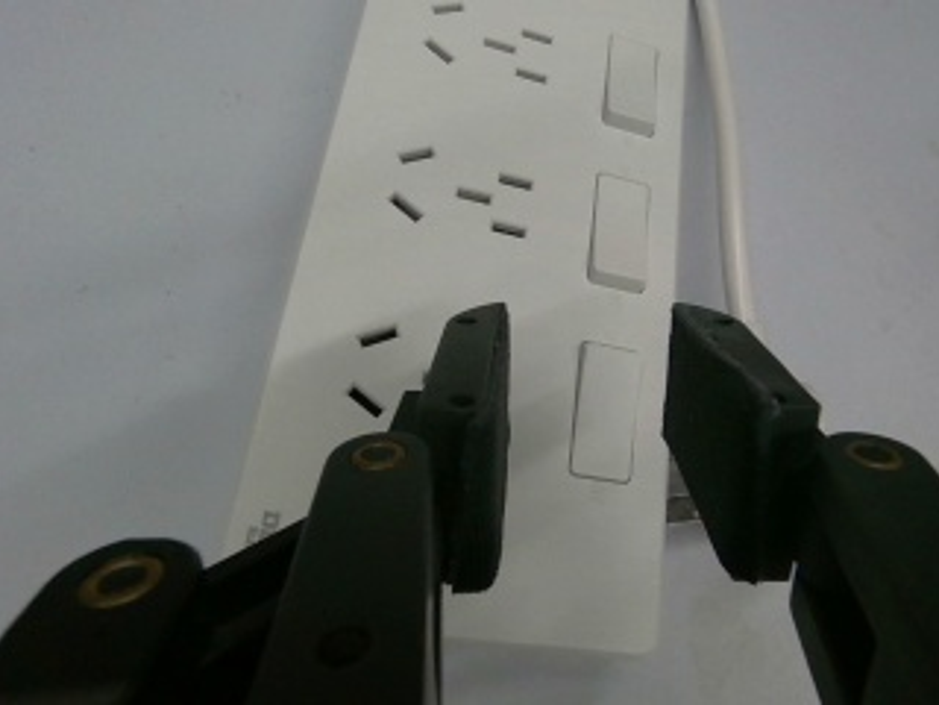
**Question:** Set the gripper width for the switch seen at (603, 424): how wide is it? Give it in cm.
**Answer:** approximately 1.3cm

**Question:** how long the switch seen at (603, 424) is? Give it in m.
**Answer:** approximately 0.029m

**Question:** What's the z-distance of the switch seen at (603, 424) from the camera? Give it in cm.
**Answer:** approximately 13.6cm

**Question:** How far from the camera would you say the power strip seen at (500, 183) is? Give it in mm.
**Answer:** approximately 148mm

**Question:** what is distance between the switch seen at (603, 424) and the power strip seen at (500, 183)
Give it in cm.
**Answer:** approximately 6.0cm

